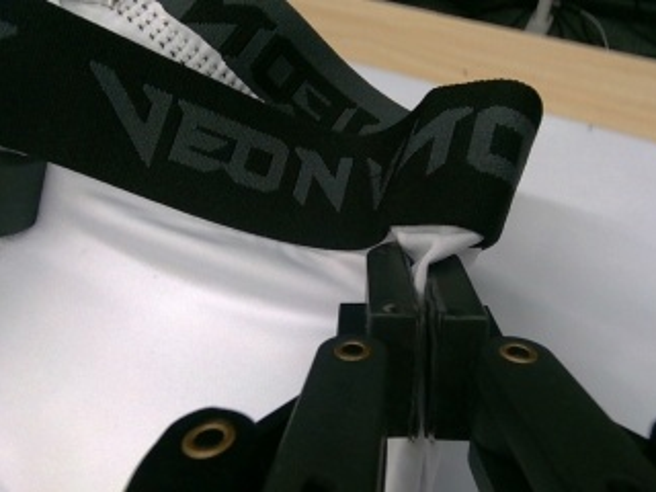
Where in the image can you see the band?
(269, 167)

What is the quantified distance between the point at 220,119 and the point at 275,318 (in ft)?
0.211

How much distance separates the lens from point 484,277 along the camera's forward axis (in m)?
0.159

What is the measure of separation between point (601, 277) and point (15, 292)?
8.47 inches

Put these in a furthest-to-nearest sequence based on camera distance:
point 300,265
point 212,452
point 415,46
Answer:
point 415,46
point 300,265
point 212,452

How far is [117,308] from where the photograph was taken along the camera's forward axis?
0.152 meters

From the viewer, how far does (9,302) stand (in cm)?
17.4

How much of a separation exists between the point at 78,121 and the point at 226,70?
0.035 metres

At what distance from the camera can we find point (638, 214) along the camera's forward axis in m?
0.165

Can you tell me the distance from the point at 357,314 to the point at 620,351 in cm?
10.6

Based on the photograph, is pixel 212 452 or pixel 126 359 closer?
pixel 212 452

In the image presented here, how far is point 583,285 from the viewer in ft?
0.499

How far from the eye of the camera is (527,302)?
0.151 meters

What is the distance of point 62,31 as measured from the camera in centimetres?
9.3

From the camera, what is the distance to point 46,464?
0.145 meters

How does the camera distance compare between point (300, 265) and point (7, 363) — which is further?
point (7, 363)

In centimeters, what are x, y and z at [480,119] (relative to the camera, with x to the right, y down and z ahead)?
(3.2, -2.7, 9.1)

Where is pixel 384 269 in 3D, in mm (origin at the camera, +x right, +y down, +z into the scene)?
(12, 5, 91)
